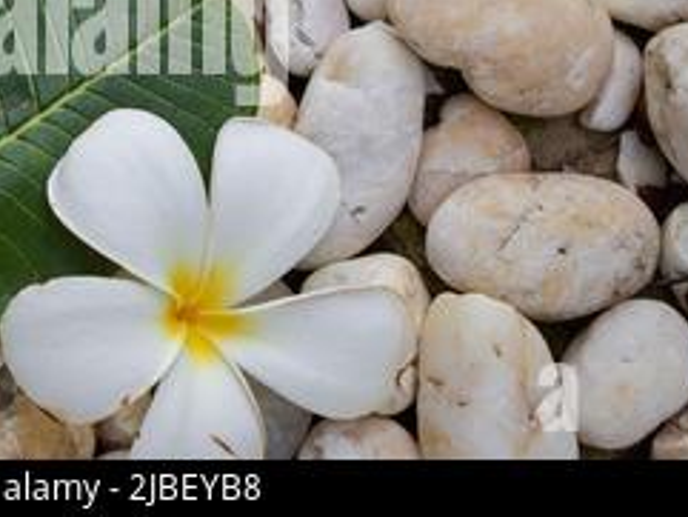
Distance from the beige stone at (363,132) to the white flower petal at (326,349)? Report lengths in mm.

49 millimeters

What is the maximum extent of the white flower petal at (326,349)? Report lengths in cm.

3.7 centimeters

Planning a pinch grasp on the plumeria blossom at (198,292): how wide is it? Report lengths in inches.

2.8 inches

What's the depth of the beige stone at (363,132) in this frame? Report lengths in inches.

22.9 inches

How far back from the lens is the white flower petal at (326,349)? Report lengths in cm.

55.4 centimeters

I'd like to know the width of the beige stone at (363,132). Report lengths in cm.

2.5 centimeters

